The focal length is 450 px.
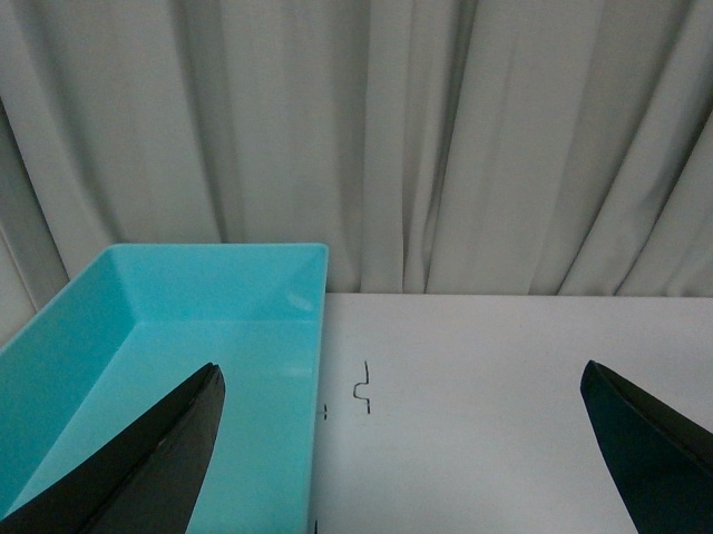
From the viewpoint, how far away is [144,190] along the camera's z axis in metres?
0.50

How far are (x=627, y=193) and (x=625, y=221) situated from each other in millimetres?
42

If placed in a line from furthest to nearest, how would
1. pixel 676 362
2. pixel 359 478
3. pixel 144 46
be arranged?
1. pixel 676 362
2. pixel 144 46
3. pixel 359 478

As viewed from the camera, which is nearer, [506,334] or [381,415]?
[381,415]

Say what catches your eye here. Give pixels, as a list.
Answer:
- blue bin (213,279)

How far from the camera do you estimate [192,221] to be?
511mm

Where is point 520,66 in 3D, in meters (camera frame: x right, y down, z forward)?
(0.154, -0.194, 0.412)

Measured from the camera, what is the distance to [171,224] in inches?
20.25

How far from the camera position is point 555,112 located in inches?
17.18

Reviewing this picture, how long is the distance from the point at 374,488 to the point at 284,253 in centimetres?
25.0

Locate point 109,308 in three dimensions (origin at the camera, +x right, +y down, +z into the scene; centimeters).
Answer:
(-26.3, 3.8, 47.2)

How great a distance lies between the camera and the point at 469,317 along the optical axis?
0.54 metres

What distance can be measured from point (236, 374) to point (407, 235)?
0.25 metres

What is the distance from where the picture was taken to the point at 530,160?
0.47 meters

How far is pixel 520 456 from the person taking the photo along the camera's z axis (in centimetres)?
37.4

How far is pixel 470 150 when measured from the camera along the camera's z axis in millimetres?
461

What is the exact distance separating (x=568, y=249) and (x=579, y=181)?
0.09 metres

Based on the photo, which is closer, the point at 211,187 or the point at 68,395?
the point at 68,395
